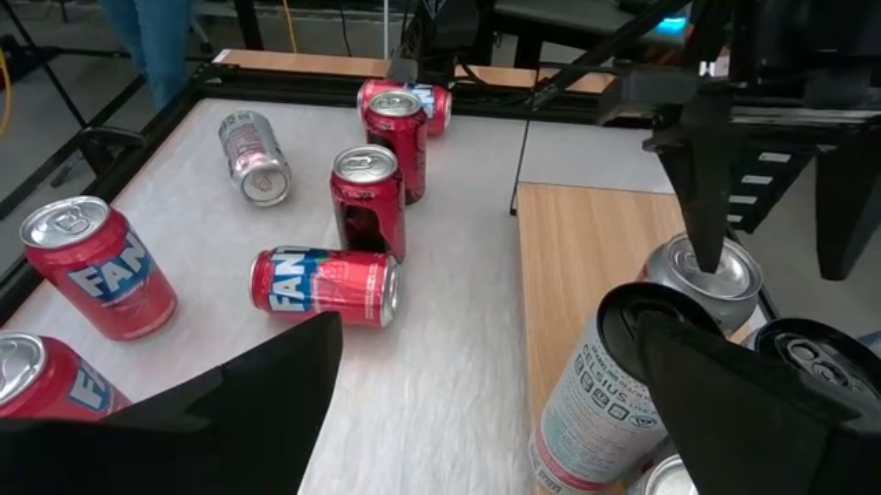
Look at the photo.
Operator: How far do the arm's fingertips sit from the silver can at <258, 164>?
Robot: About 43.9 cm.
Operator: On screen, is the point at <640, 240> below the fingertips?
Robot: No.
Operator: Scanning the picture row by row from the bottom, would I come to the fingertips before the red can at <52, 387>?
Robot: No.
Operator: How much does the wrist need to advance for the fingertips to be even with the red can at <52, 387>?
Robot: About 11.0 cm.
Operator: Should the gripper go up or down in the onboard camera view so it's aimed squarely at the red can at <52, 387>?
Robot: Down.
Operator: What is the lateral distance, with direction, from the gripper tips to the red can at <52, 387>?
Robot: Left by 23.1 cm.
